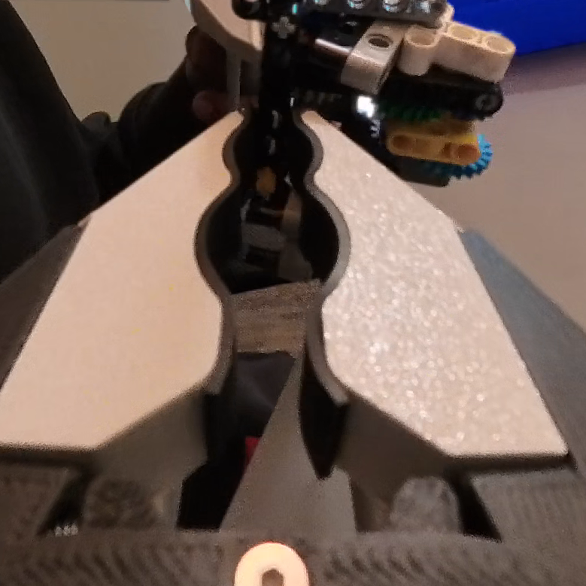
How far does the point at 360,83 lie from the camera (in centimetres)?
12.3

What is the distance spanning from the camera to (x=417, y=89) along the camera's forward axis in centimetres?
13.2

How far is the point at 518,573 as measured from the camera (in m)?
0.06

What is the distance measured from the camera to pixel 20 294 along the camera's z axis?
0.273 feet

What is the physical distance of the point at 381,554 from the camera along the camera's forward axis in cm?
5.8

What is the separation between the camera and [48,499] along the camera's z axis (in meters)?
0.06

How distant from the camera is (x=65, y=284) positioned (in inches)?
3.33
